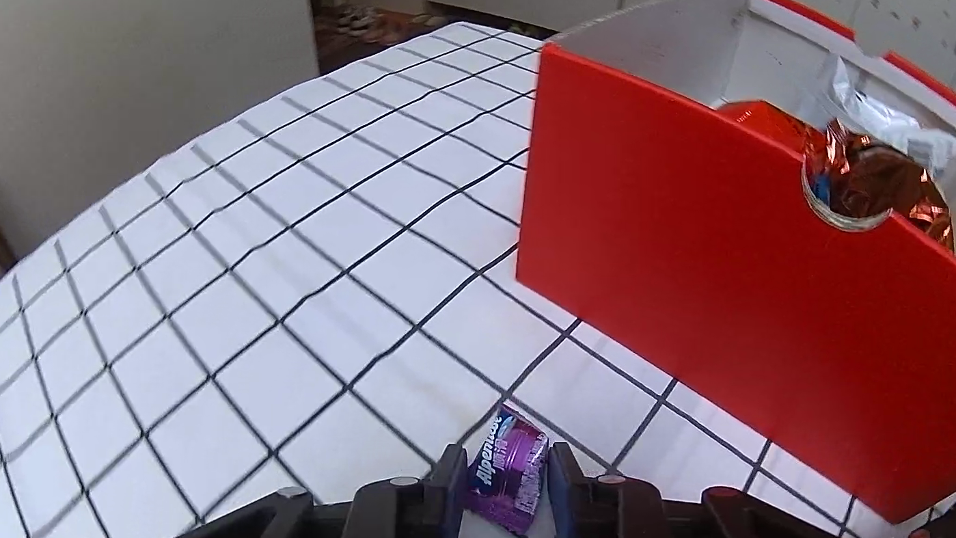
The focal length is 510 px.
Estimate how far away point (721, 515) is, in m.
0.084
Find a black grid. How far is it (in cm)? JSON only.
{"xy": [205, 263], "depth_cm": 21.0}
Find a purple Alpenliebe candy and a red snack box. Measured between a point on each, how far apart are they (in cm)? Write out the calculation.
Purple Alpenliebe candy: pixel (510, 476), depth ~ 13.2 cm
Red snack box: pixel (752, 303), depth ~ 14.7 cm
Difference in the image plane ~ 8.9 cm
Depth difference = 14.7 - 13.2 = 1.5 cm
Total distance = sqrt(difference in the image plane**2 + depth difference**2) = sqrt(8.9**2 + 1.5**2) = 9.0 cm
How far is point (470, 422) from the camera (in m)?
0.174
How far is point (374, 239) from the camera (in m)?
0.225
